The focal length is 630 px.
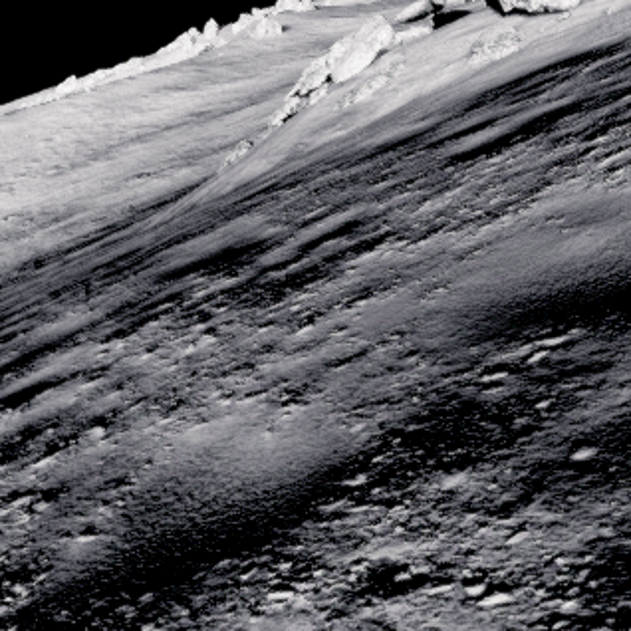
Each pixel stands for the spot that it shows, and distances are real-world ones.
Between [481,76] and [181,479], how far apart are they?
24.9 feet

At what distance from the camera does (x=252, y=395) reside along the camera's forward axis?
8.13ft

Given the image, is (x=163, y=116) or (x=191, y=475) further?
(x=163, y=116)

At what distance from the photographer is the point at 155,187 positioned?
133ft

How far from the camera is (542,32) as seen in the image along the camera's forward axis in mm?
9184

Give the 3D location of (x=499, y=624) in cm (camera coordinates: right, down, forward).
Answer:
(32, 54, 103)

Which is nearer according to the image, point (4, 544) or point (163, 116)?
point (4, 544)

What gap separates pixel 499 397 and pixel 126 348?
9.64ft

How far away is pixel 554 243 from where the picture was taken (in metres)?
2.64

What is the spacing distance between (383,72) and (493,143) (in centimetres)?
683

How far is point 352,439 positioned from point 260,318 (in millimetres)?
1692

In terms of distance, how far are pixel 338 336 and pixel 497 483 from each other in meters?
1.37

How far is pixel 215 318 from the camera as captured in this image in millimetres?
3834

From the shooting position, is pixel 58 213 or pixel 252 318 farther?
pixel 58 213

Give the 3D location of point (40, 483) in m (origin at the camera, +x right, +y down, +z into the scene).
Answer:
(-1.15, 0.71, 2.56)

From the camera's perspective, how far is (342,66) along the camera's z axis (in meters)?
11.9

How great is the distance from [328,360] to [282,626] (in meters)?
1.35

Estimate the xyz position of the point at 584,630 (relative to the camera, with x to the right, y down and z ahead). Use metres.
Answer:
(0.43, 0.51, 0.95)

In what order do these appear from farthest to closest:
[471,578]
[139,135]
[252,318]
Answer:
[139,135], [252,318], [471,578]

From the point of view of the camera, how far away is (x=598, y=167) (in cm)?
330

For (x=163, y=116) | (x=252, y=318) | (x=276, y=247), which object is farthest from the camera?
(x=163, y=116)

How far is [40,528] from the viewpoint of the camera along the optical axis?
215 centimetres

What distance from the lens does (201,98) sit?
2736 inches
